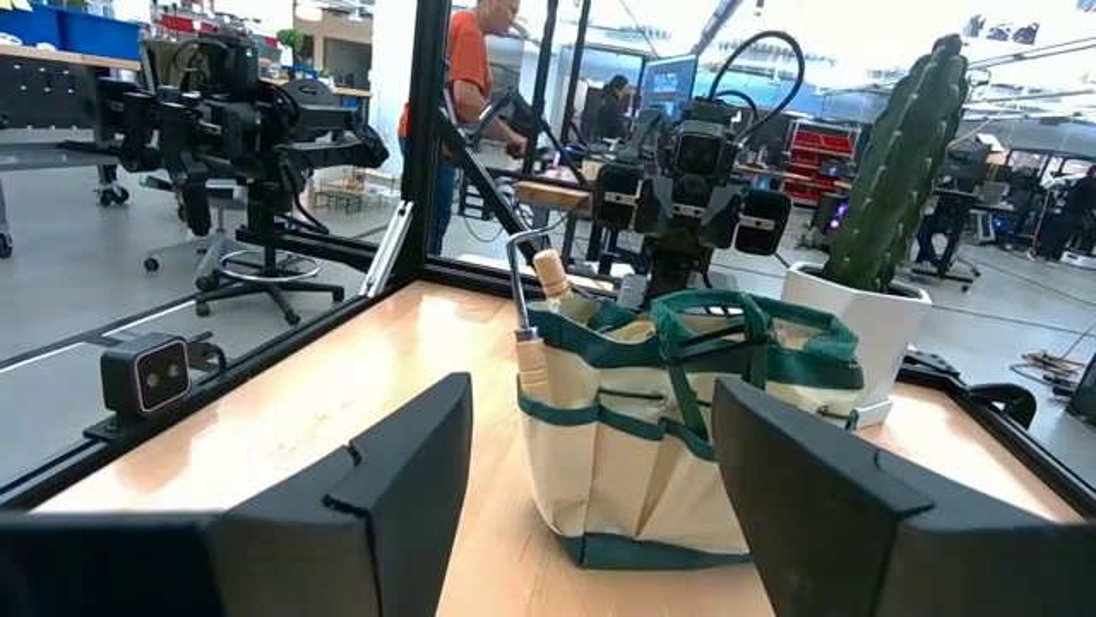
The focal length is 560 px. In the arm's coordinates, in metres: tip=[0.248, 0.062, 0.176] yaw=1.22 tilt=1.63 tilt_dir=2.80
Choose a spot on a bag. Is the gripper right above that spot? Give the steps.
Bag: pixel (629, 496)
Where the gripper would land: below the image
Error right in the image ≈ 0.058 m
Error up in the image ≈ 0.171 m
Image right, in the arm's axes = (cos(yaw), sin(yaw)) = (cos(1.22), sin(1.22)) = (0.344, 0.939)
Image up, in the arm's axes = (-sin(yaw), cos(yaw)) = (-0.939, 0.344)
Move = error right × image right + error up × image up = 0.058 × (0.344, 0.939) + 0.171 × (-0.939, 0.344) = (-0.141, 0.113) m
Goal = tip + move = (0.248, 0.062) + (-0.141, 0.113) = (0.107, 0.175) m
Distance to move = √((-0.141)² + 0.113²) = 0.181 m
Lined up (within 0.02 m)? 0.181 ≥ 0.02, so no
